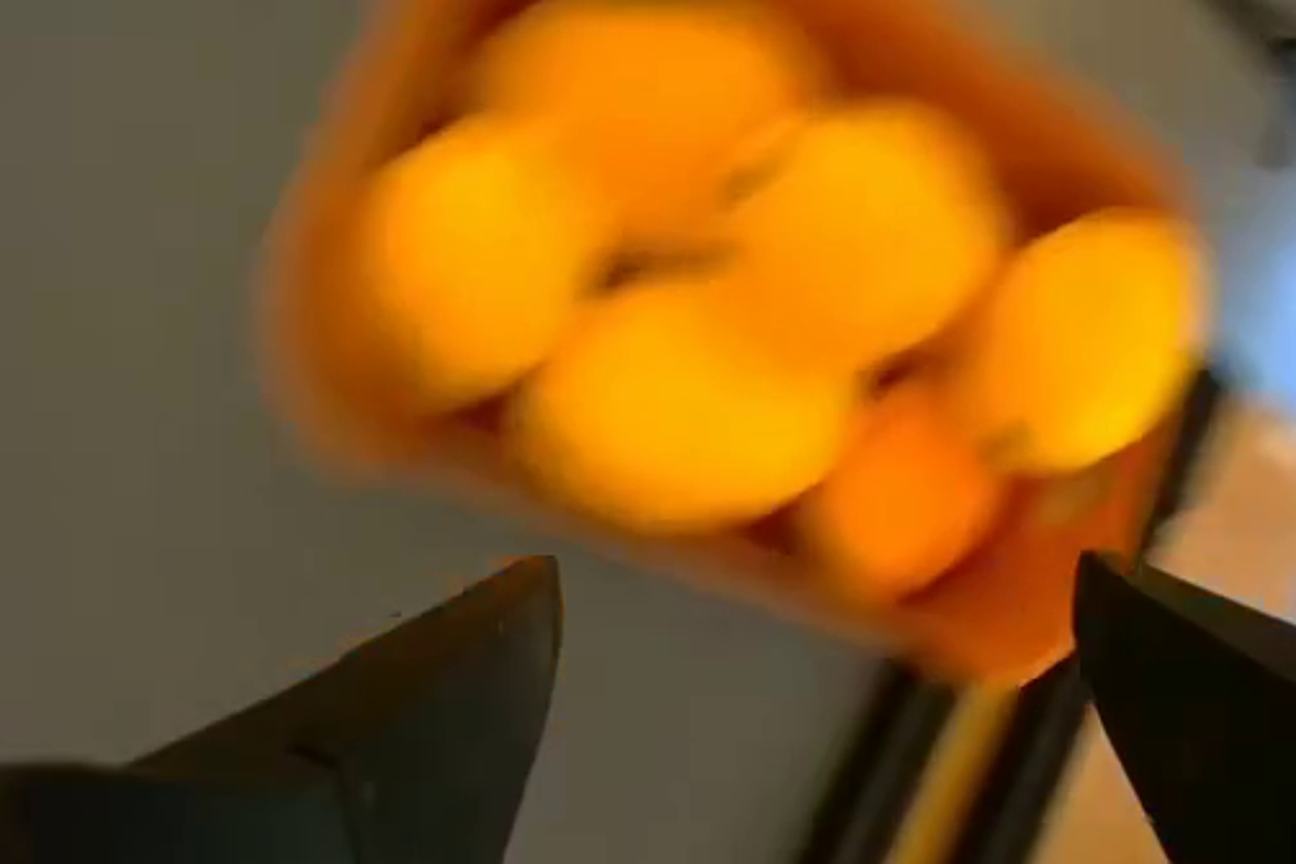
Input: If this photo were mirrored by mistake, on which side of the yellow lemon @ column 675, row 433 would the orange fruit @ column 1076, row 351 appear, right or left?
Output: Left.
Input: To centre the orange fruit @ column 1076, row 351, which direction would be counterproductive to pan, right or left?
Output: Left.
